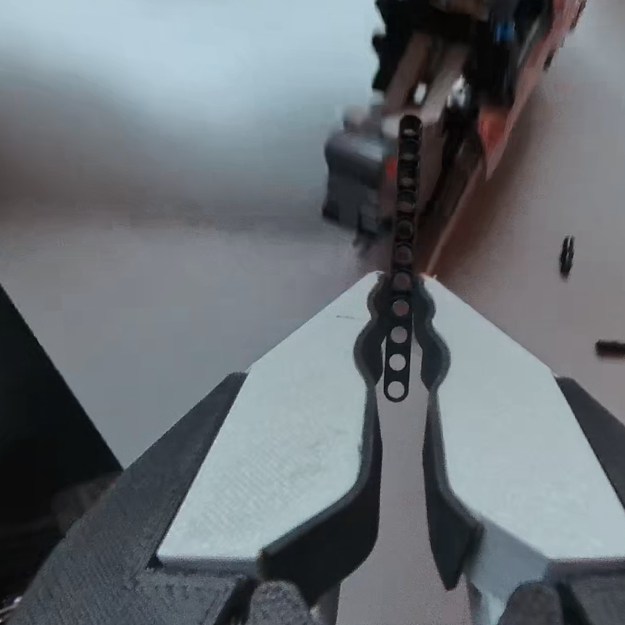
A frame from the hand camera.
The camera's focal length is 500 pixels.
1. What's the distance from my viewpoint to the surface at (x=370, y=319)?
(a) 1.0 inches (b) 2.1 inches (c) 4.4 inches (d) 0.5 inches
c
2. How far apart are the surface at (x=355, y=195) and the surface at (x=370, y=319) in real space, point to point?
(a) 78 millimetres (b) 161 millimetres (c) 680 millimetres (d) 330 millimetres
a
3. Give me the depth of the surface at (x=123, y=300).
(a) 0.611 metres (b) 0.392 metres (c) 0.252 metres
c
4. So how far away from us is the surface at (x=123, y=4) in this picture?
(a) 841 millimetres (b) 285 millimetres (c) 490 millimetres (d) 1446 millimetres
b
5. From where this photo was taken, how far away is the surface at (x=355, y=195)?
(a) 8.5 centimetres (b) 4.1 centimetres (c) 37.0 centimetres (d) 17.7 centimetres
d
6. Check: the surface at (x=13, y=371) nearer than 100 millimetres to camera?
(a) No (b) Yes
a
